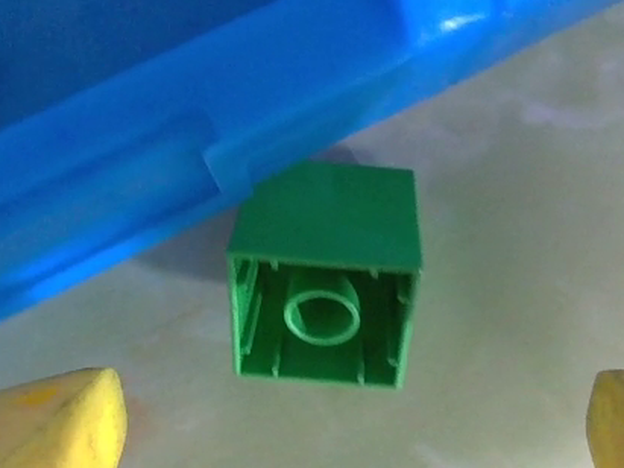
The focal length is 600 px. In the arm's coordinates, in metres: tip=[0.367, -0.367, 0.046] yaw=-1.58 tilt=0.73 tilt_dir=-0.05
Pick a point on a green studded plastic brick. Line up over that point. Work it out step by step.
Green studded plastic brick: at (325, 248)
Going straight down, the gripper lands at: (351, 353)
Gap right in the image ~ -0.005 m
Gap up in the image ~ 0.018 m
Image right, in the arm's axes = (cos(yaw), sin(yaw)) = (cos(-1.58), sin(-1.58)) = (-0.009, -1.000)
Image up, in the arm's axes = (-sin(yaw), cos(yaw)) = (1.000, -0.009)
Move = gap right * image right + gap up * image up = -0.005 * (-0.009, -1.000) + 0.018 * (1.000, -0.009) = (0.018, 0.005) m
Goal = tip + move = (0.367, -0.367) + (0.018, 0.005) = (0.385, -0.362) m
Distance to move = sqrt(0.018**2 + 0.005**2) = 0.019 m
Lined up before the move (within 0.02 m)? 0.019 < 0.02, so yes
